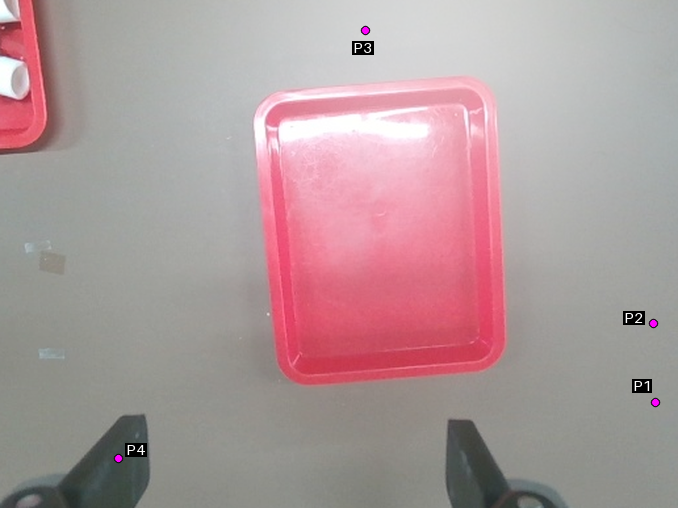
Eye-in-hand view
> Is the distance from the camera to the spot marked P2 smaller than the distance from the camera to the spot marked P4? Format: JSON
{"estimate": false}
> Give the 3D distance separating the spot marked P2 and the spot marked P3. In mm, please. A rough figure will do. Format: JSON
{"estimate_mm": 488}
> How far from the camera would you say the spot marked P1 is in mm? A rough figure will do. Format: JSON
{"estimate_mm": 632}
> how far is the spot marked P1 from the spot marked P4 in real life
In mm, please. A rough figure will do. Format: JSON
{"estimate_mm": 686}
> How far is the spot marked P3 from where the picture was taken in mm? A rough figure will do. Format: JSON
{"estimate_mm": 560}
